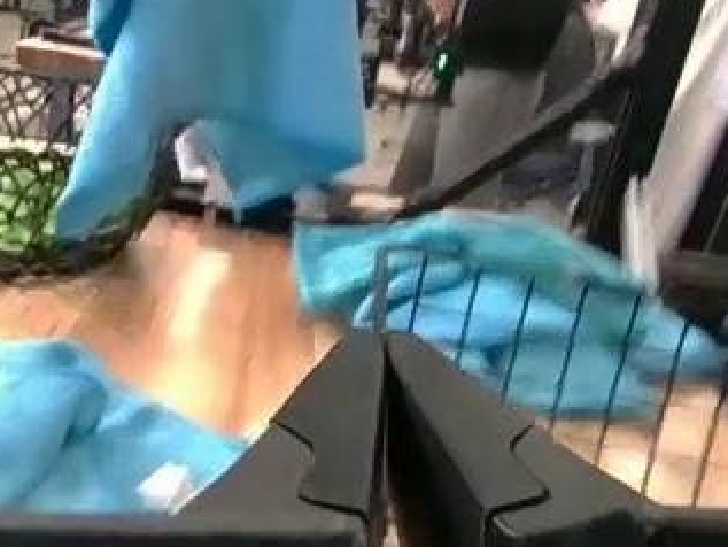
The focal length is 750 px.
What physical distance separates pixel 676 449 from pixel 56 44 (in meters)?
1.671

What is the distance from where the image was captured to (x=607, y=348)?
558 mm

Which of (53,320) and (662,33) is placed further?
(662,33)

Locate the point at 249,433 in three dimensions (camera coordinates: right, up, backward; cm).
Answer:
(-6.7, -9.1, -42.9)

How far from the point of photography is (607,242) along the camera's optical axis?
80.4 cm

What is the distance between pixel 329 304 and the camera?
1.850ft

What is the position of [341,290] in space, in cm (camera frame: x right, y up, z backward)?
(-1.8, -1.2, -56.2)

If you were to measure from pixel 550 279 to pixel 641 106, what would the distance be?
0.949 feet

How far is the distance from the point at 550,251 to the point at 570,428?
0.148m

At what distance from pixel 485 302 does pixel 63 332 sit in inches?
11.76

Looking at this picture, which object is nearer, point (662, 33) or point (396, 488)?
point (396, 488)

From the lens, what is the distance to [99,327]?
50.4 centimetres

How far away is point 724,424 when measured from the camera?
1.820 ft

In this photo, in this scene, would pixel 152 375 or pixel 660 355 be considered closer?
pixel 152 375

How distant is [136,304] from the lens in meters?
0.549

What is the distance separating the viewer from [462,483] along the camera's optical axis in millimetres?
70

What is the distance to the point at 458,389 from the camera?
0.278 ft
